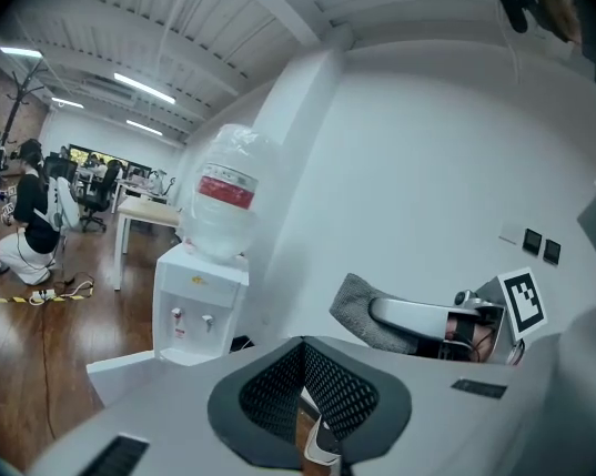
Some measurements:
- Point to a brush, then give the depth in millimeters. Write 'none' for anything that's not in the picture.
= none
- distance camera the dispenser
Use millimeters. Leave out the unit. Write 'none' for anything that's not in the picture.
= 480
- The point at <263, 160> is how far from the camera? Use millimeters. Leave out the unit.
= 517
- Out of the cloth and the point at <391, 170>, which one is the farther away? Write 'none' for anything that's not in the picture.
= point at <391, 170>
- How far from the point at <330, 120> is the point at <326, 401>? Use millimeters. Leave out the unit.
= 1373
